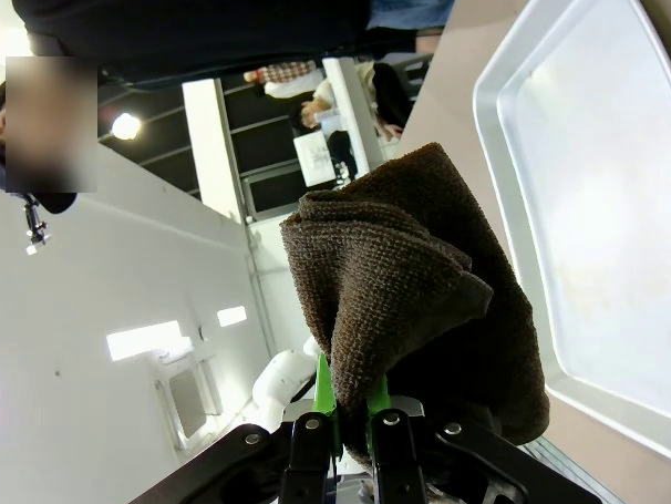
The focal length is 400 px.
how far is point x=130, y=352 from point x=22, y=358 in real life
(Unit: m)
0.98
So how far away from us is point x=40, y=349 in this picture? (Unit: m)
1.62
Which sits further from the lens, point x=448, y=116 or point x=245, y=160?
point x=245, y=160
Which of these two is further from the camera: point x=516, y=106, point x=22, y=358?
point x=22, y=358
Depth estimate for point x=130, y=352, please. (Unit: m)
2.44
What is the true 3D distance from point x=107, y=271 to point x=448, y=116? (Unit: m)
2.55
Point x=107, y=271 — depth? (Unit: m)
2.45
